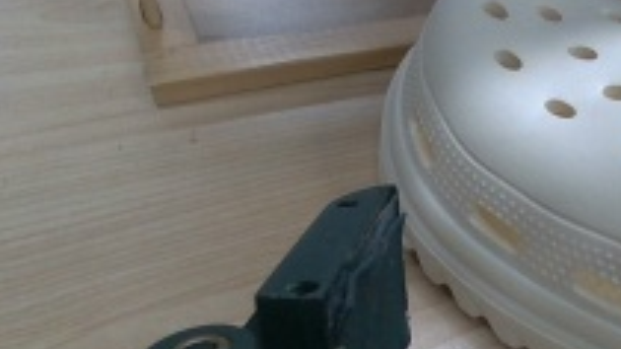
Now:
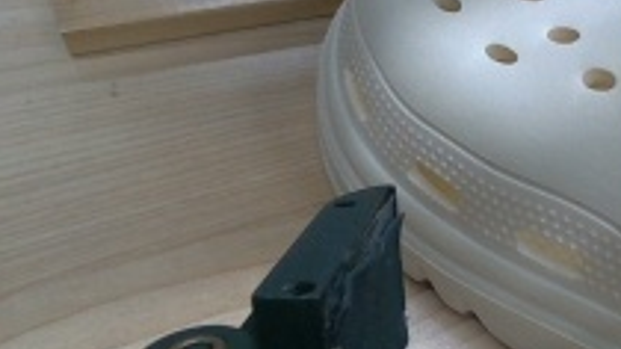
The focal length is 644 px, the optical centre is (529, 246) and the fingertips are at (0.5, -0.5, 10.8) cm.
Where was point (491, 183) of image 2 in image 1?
[550, 227]
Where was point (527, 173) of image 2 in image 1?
[585, 218]
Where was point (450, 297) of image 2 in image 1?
[505, 333]
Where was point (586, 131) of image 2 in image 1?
out of view
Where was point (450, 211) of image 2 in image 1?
[510, 252]
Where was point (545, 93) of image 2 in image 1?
[602, 145]
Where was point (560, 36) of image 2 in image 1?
[614, 94]
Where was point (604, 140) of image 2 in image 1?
out of view
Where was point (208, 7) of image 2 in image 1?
[280, 60]
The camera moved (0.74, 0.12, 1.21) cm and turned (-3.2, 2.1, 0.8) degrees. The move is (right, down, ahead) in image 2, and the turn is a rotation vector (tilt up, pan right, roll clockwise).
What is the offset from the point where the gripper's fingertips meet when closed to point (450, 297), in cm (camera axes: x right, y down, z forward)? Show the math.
Same point in image 1: (505, 333)
Lens distortion: small
With the camera's turn undone = (505, 333) rotated by (3.2, -2.1, -0.8) degrees = (482, 297)
Shift in x = 482 − 450 = 32 px
Pixels from centre = 482 − 529 = -47 px
Depth = (focal length × move right − pixels from centre × move ahead) / shift = (644 × 0.74 − (-47) × 1.21) / 32 = (476.56 − (-56.87)) / 32 = 533.43 / 32 = 16.7 cm
Right of the camera = (x − centre x) × depth / focal length = (450 − 529) × 16.7 / 644 = -2.0 cm
Down from the camera = (y − centre y) × depth / focal length = (297 − 246) × 16.7 / 644 = 1.3 cm
Offset = (right, down, depth) − fingertips = (-2.0, 1.3, 16.7) − (0.5, -0.5, 10.8) = (-2.5, 1.8, 5.9) cm
Is that point where the fingertips would close? no
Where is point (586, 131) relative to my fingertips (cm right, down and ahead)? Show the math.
Same point in image 1: out of view, so can't triangulate
Depth by eye ≈ 14.8 cm
Right of the camera = (x − centre x) × depth / focal length = (586 − 529) × 14.8 / 644 = 1.3 cm
Down from the camera = (y − centre y) × depth / focal length = (131 − 246) × 14.8 / 644 = -2.6 cm
Offset = (right, down, depth) − fingertips = (1.3, -2.6, 14.8) − (0.5, -0.5, 10.8) = (0.8, -2.1, 4.0) cm
Is that point where the fingertips would close? no
